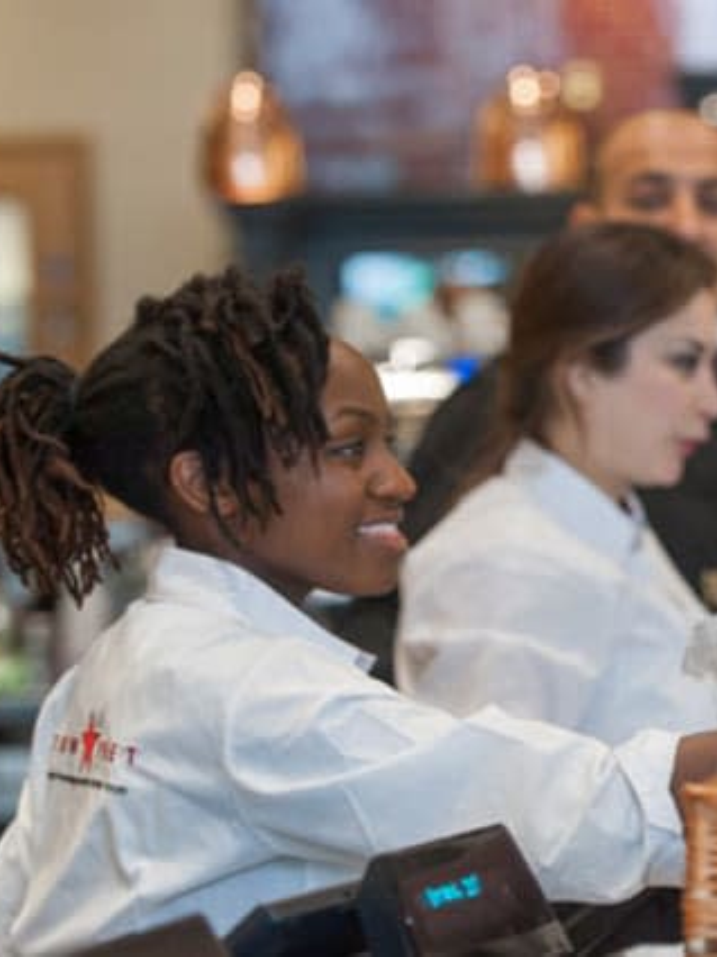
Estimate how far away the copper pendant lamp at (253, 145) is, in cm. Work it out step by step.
Edge pixels: (251, 69), (251, 206)
True size ≈ 32.9 cm
Size in the image = 206 - 69 = 137 px
Focal length ≈ 3690 px
Depth = focal length × true size / size in the image = 3690 × 32.9 / 137 = 886.1 cm
